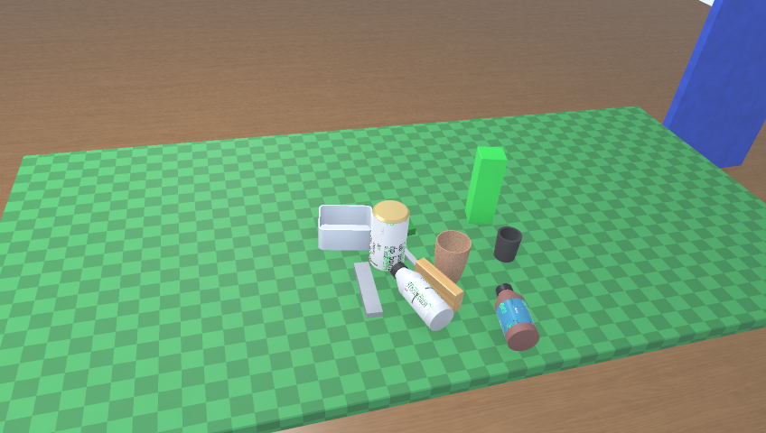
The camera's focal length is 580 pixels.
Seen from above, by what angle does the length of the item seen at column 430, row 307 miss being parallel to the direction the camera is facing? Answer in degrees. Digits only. 34
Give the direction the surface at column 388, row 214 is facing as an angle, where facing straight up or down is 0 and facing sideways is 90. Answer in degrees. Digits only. 0
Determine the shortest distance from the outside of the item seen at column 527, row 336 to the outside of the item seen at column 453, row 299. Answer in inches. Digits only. 2
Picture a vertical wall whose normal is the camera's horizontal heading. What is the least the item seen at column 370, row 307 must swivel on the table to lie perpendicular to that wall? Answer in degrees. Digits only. 15
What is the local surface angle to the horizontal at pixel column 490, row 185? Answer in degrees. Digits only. 90
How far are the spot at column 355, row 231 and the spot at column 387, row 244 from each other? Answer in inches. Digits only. 3
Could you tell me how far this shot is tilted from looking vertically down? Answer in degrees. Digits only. 52
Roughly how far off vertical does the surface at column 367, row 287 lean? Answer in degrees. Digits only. 90
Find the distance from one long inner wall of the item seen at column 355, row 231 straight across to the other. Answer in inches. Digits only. 3
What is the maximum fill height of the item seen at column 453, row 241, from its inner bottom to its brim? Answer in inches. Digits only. 3
